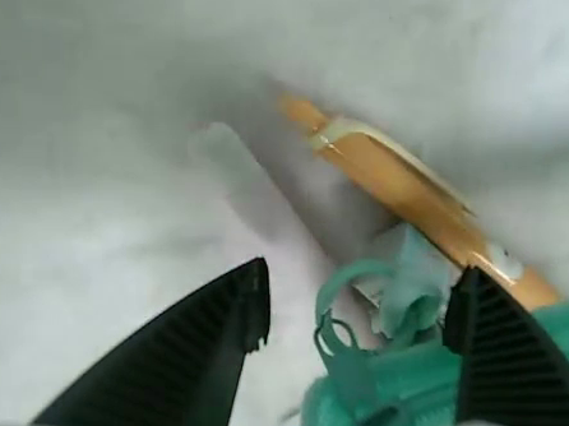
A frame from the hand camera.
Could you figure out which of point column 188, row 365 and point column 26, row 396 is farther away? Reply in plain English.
Point column 26, row 396 is the farther one.

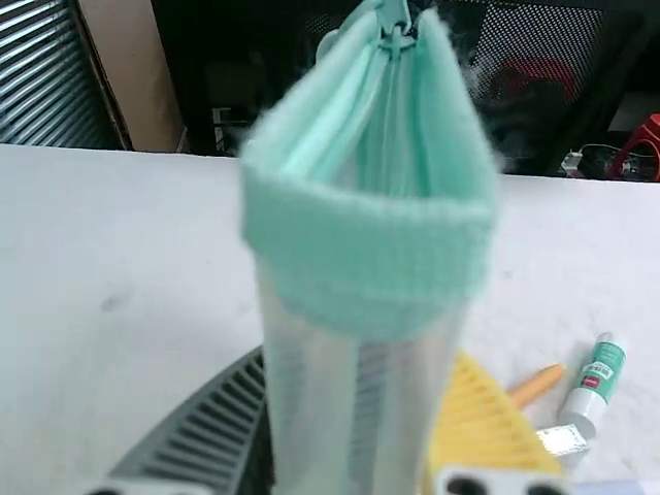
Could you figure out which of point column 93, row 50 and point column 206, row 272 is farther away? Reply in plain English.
Point column 93, row 50 is the farther one.

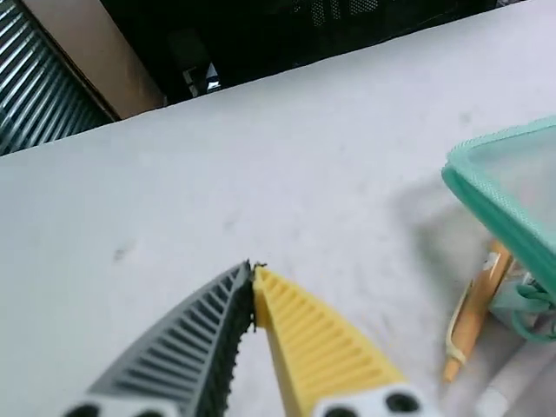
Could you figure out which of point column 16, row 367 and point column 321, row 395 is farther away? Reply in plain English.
Point column 16, row 367 is the farther one.

